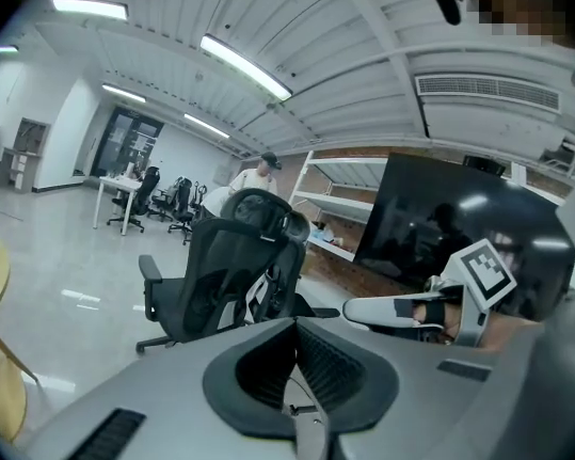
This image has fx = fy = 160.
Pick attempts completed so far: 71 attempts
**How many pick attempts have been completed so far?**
71 pick attempts have been completed so far.

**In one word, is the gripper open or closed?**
Closed

**How far is the spot at <379, 131> from where the picture was taken?**
211.6 centimeters

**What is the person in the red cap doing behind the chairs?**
The cap is black, not red.

**From the camera's point of view, is the black office chair at pixel <230, 272> more than 30 centimeters away?**
yes

**Give an estimate of the distance between the spot at <342, 147> and the black office chair at pixel <230, 272>.**
259.0 centimeters

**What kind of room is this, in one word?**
Office

